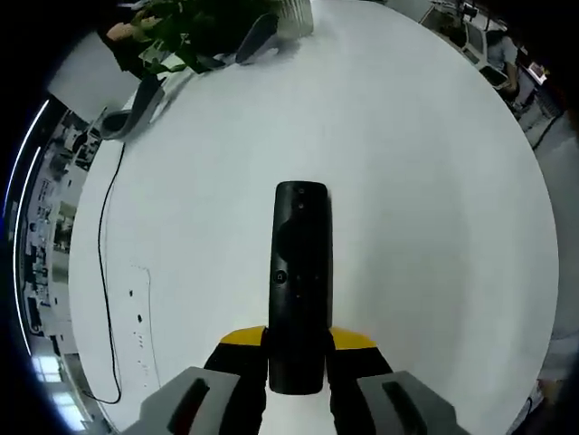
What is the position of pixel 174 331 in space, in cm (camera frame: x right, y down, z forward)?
(-12.8, 10.0, 14.6)

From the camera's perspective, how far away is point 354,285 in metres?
0.13

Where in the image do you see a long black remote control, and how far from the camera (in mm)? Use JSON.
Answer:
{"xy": [300, 281], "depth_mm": 113}

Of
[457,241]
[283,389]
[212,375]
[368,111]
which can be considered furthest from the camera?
[368,111]

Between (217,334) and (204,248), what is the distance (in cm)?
7.8

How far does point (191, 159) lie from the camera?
184mm

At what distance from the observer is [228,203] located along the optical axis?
0.530 ft

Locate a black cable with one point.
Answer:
[102, 273]

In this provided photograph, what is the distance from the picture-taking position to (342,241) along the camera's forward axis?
13.8 centimetres

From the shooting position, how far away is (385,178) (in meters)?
0.14

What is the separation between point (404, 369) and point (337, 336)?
84mm

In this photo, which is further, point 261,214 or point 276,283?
point 261,214

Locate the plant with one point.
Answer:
(199, 27)

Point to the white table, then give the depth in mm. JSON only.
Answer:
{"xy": [426, 181], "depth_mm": 135}

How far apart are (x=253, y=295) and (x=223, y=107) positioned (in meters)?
0.23

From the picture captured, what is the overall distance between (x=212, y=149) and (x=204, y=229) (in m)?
0.09

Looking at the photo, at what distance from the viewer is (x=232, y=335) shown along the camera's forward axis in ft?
0.29

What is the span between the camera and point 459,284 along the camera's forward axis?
0.370 feet

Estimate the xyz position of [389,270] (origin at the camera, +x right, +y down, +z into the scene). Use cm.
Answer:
(6.6, 2.7, 12.8)

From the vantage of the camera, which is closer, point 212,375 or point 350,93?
point 212,375

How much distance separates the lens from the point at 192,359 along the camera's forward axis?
0.14 m
